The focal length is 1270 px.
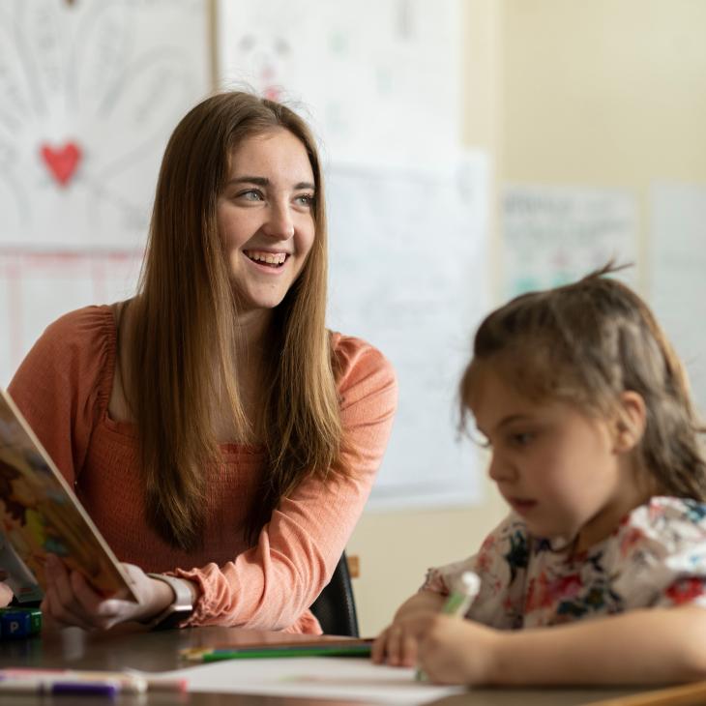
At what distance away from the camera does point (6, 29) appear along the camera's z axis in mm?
2807

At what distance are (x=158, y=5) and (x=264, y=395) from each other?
151cm

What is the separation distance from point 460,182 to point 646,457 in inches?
102

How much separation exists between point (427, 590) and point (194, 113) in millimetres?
855

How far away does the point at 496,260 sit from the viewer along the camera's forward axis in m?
3.81

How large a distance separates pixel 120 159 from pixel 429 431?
1233mm

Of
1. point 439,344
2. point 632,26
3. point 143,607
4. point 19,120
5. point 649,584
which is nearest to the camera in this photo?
point 649,584

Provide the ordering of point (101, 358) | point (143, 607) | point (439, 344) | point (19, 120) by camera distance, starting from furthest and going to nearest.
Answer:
point (439, 344)
point (19, 120)
point (101, 358)
point (143, 607)

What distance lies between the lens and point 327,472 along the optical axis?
5.72 ft

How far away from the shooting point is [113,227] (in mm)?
2957

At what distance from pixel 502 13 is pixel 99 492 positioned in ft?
9.16

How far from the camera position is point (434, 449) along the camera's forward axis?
365cm

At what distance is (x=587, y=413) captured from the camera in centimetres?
112

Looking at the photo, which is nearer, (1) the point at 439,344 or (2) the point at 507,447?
(2) the point at 507,447

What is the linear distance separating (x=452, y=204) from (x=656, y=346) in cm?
252

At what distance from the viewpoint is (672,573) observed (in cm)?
106

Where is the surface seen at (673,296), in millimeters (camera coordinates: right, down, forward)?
(1145, -202, 4527)

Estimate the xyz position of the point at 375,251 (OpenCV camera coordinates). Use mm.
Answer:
(63, -281, 3520)

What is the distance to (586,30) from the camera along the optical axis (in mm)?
4273

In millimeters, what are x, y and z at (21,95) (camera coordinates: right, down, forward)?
(-739, -575, 2830)

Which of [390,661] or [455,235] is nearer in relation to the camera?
[390,661]

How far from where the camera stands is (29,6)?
111 inches

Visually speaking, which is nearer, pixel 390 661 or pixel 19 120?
pixel 390 661
